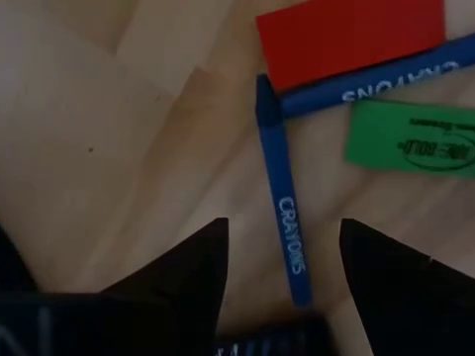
Which way should the gripper move sideways to back away from the green eraser @ x=434, y=141, left or right, from the camera's view? Answer: Left.
After rotating the image 180 degrees, does the blue crayon @ x=280, y=198 appear to the left of the green eraser @ x=434, y=141? Answer: No.
